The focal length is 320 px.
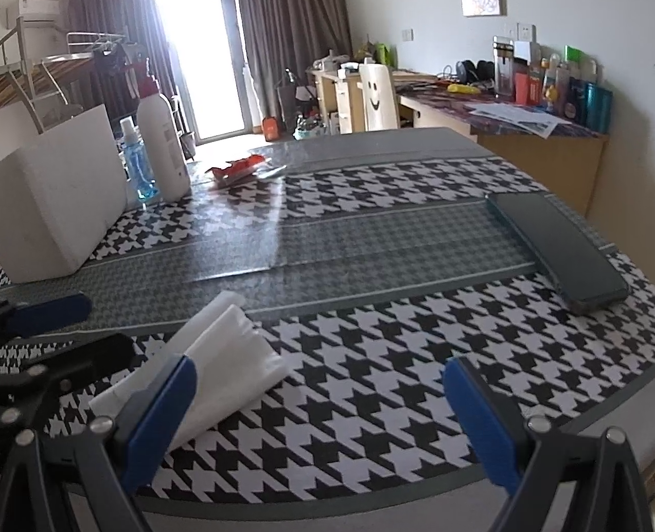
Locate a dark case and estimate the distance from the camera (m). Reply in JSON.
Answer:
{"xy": [560, 248], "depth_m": 0.207}

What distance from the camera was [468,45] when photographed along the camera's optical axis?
116.3cm

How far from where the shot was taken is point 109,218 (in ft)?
1.13

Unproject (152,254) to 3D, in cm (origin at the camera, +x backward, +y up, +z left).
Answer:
(-28.4, 1.2, 17.7)

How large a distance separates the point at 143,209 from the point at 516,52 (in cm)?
123.6

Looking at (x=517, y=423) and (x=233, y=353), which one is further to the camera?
(x=233, y=353)

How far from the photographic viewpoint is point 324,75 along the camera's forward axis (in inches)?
80.14

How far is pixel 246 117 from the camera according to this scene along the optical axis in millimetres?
3498

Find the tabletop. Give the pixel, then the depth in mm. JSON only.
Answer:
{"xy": [277, 224], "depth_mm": 296}

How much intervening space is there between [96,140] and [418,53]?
206.6cm

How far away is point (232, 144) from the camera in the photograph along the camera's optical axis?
10.757 ft

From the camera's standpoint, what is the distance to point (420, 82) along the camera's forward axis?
110.4cm

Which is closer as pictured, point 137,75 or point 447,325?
point 447,325

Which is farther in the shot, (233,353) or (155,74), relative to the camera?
(155,74)

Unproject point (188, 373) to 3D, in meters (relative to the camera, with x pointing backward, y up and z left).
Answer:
(-0.101, -0.039, 0.050)

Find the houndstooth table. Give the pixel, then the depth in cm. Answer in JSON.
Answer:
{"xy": [370, 311], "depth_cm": 20.0}

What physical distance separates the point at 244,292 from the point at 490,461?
0.19 meters

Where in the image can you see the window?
(211, 47)

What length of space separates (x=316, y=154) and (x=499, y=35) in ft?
3.98

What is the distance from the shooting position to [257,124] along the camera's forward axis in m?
3.53

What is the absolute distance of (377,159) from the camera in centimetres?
41.1
